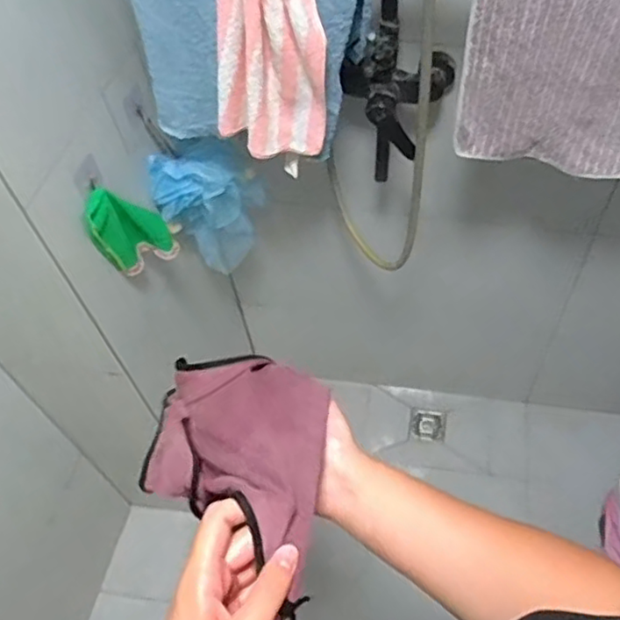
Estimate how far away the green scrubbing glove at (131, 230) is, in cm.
93.6
